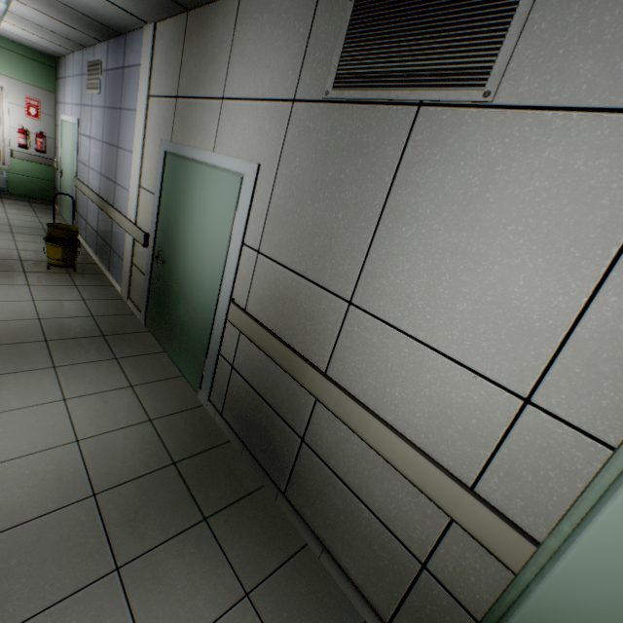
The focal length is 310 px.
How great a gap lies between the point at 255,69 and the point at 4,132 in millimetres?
8458

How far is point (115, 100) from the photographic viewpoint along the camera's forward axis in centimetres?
441

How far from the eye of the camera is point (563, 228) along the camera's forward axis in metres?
1.11

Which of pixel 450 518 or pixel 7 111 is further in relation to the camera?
pixel 7 111

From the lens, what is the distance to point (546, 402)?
116 cm

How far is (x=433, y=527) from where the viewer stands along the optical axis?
58.5 inches

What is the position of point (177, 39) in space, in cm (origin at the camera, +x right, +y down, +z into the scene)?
(-131, -265, 304)

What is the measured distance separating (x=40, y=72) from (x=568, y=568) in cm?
1103

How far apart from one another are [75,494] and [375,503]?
1.83 meters

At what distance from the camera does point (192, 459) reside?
7.87ft

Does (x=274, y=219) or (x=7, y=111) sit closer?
(x=274, y=219)

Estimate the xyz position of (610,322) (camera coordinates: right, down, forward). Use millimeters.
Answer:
(992, 37, 1032)

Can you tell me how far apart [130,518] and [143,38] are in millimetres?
4732

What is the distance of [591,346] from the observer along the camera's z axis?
3.51ft

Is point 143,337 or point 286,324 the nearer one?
point 286,324

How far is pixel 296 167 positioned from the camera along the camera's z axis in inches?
78.9

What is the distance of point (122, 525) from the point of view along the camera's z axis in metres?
1.86

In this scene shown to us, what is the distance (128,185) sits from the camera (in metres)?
4.21

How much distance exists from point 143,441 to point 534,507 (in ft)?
8.22

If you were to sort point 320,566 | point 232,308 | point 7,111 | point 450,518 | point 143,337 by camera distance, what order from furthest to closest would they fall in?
point 7,111 → point 143,337 → point 232,308 → point 320,566 → point 450,518

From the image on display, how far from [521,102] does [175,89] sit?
3234 millimetres

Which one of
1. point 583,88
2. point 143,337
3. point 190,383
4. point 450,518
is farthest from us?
point 143,337

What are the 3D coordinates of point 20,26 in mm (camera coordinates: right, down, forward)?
(-4846, -4749, 5195)
